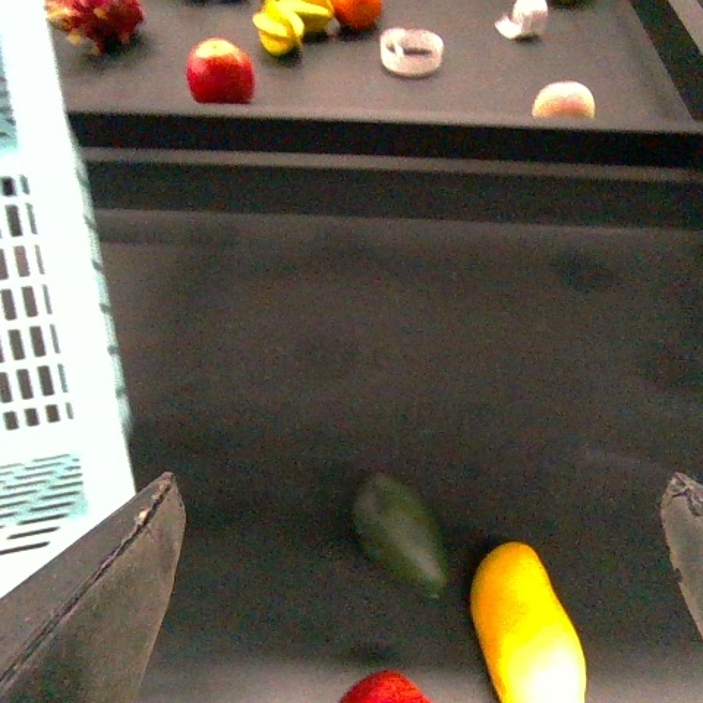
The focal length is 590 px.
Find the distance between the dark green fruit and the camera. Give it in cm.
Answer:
42.2 centimetres
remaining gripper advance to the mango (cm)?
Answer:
16.2 centimetres
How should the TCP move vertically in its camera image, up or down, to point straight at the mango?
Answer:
down
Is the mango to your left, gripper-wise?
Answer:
no
